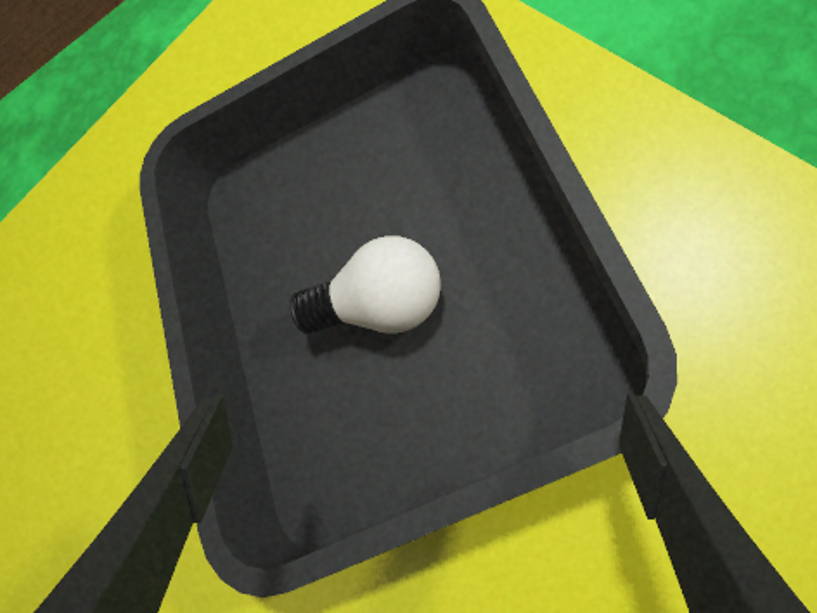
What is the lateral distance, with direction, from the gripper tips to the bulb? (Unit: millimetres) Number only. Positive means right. -18
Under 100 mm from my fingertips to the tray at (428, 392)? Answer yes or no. yes
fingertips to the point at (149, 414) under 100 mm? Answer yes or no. no
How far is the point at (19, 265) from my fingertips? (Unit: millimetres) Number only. 273
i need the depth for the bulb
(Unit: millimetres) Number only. 200
